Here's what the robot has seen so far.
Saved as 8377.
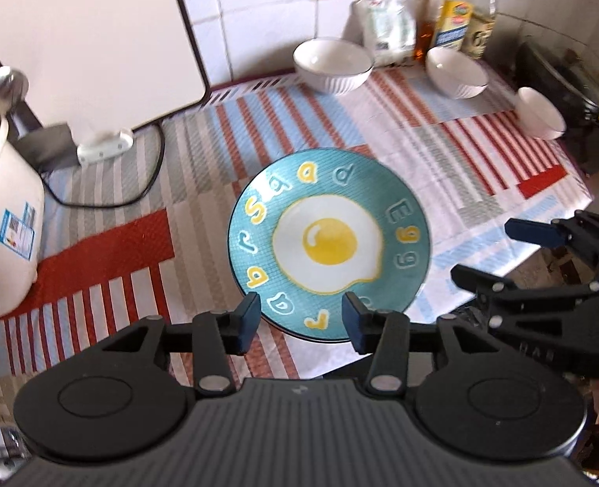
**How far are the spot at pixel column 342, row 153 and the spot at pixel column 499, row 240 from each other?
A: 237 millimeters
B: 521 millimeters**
A

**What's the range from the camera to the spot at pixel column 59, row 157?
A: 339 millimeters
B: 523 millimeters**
A

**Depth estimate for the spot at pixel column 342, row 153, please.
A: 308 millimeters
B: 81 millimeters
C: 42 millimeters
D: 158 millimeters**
A

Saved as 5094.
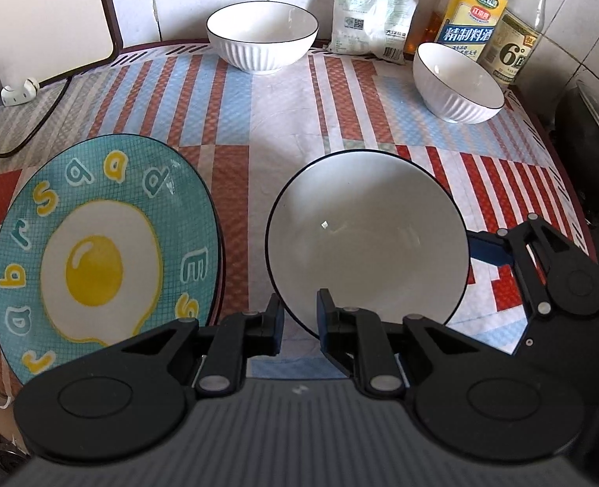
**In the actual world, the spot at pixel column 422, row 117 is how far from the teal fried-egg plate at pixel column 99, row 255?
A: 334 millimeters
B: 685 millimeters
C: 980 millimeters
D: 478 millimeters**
A

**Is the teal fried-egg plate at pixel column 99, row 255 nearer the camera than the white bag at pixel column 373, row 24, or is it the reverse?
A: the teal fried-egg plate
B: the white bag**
A

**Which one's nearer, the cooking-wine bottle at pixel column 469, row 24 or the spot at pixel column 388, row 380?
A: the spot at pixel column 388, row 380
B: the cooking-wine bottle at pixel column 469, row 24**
A

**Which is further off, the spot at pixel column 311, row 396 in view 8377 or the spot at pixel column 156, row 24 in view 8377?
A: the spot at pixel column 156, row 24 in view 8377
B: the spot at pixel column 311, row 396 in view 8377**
A

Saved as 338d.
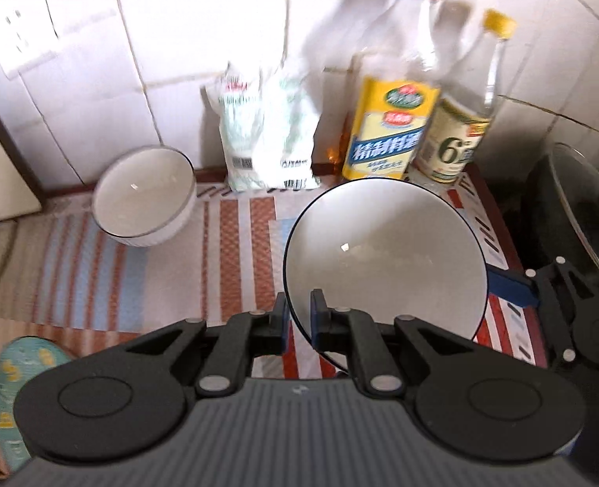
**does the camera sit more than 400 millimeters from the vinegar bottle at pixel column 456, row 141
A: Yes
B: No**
B

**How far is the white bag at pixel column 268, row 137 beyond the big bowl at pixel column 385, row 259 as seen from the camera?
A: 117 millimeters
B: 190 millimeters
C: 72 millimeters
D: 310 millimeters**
A

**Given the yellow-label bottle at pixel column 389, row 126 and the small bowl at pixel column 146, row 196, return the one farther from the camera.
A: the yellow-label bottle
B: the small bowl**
B

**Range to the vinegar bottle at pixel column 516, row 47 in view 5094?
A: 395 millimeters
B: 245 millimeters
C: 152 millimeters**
B

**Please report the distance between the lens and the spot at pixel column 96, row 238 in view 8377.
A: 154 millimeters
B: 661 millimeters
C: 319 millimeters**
C

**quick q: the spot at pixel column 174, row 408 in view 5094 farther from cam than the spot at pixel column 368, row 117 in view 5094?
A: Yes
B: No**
B

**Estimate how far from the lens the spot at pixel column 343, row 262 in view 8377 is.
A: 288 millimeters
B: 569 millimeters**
A

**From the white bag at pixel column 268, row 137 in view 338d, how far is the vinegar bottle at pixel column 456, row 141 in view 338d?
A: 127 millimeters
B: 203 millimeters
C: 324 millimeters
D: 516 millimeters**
B

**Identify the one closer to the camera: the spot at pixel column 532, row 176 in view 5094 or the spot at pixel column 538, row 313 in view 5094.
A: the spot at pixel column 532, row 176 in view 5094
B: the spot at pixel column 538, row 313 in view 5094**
B

